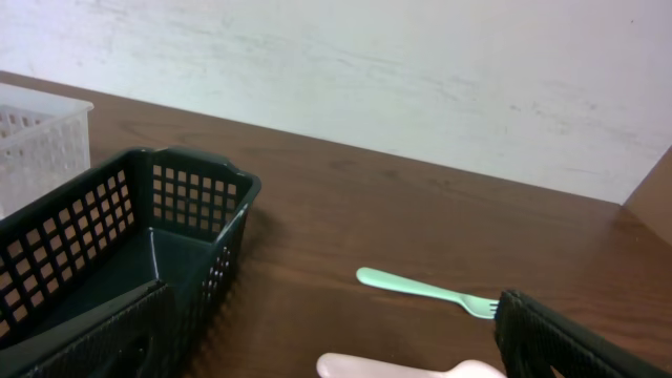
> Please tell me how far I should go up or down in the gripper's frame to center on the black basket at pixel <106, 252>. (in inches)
4.0in down
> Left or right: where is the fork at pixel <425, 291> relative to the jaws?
right
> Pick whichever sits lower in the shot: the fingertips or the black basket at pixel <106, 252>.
the fingertips
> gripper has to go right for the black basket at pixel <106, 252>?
no
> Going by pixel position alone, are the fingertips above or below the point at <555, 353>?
above
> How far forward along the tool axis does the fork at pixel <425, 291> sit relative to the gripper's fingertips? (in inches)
about 7.8in
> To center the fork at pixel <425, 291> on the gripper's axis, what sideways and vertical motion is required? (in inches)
3.6in right, 6.6in down
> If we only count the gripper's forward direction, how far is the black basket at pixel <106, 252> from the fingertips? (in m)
about 0.169m
